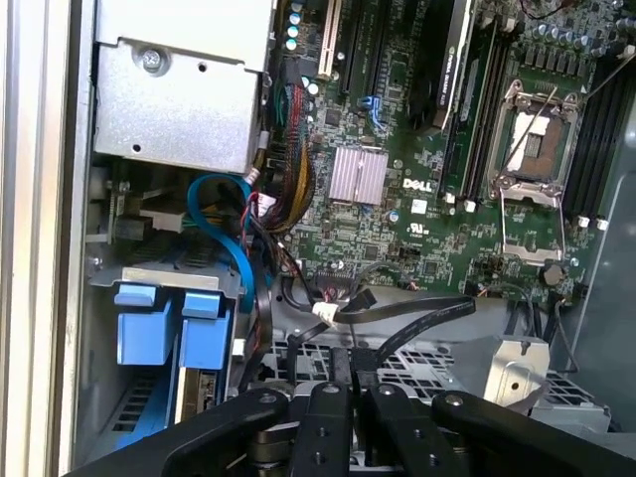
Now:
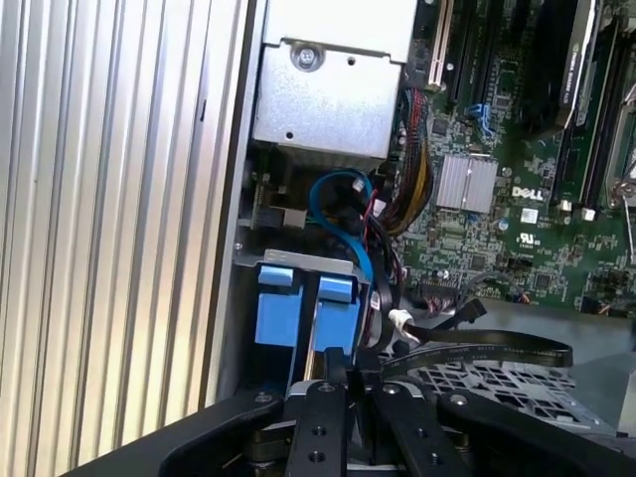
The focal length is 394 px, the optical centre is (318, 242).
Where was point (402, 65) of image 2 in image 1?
[259, 73]
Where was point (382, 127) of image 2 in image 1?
[239, 140]
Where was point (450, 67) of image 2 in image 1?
[341, 56]
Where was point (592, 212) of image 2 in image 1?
[473, 203]
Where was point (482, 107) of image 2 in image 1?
[372, 100]
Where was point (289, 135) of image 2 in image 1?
[136, 148]
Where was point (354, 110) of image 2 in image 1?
[207, 122]
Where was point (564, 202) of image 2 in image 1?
[449, 195]
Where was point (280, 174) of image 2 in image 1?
[148, 177]
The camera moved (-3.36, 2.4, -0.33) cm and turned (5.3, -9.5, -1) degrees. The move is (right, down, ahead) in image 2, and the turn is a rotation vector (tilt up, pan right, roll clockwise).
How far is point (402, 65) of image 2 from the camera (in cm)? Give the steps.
Same point in image 1: (259, 73)
Lens distortion: small
With the camera's turn undone = (259, 73) rotated by (-5.3, 9.5, 1) degrees = (328, 116)
Shift in x = 328 - 402 = -74 px
Pixels from centre = 328 - 318 = 10 px
Depth = (focal length * move right - pixels from centre * move ahead) / shift = (394 * (-3.36) - 10 * (-0.33)) / (-74) = (-1323.84 - (-3.3)) / (-74) = -1320.54 / (-74) = 17.8 cm
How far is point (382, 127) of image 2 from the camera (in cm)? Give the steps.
Same point in image 1: (239, 140)
Lens distortion: small
With the camera's turn undone = (239, 140) rotated by (-5.3, 9.5, 1) degrees = (308, 179)
Shift in x = 308 - 382 = -74 px
Pixels from centre = 308 - 318 = -10 px
Depth = (focal length * move right - pixels from centre * move ahead) / shift = (394 * (-3.36) - (-10) * (-0.33)) / (-74) = (-1323.84 - 3.3) / (-74) = -1327.14 / (-74) = 17.9 cm
